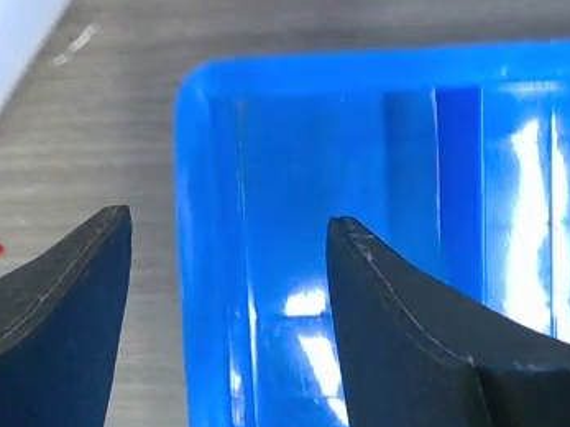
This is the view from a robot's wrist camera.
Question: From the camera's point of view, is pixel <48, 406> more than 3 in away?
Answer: Yep

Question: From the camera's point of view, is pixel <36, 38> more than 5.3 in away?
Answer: Yep

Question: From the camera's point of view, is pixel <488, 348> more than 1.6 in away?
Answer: Yep

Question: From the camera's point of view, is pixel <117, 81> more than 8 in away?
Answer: Yep

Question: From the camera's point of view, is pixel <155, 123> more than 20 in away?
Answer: Nope

